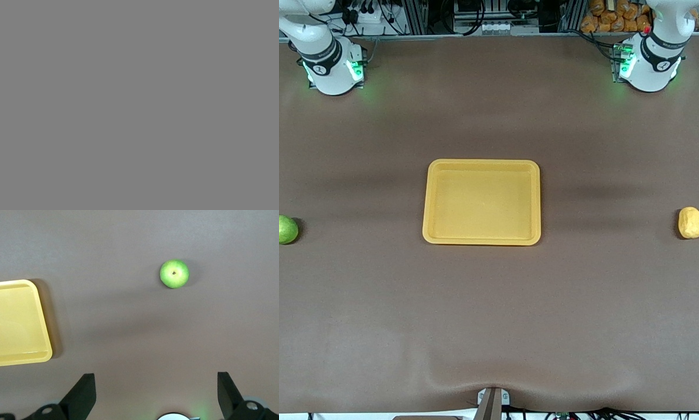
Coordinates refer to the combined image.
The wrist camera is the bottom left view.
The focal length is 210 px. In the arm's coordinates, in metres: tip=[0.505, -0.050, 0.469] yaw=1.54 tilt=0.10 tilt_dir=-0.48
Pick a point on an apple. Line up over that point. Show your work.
Apple: at (174, 273)
Spot straight below the gripper: (171, 288)
Offset right in the image ≈ 0.009 m
Offset up in the image ≈ 0.049 m
Image right, in the arm's axes = (cos(yaw), sin(yaw)) = (cos(1.54), sin(1.54)) = (0.031, 1.000)
Image up, in the arm's axes = (-sin(yaw), cos(yaw)) = (-1.000, 0.031)
Move = offset right × image right + offset up × image up = 0.009 × (0.031, 1.000) + 0.049 × (-1.000, 0.031) = (-0.049, 0.011) m
Target = tip + move = (0.505, -0.050) + (-0.049, 0.011) = (0.456, -0.039) m
Distance to move = √((-0.049)² + 0.011²) = 0.050 m
Lined up already (within 0.02 m)? 0.050 ≥ 0.02, so no
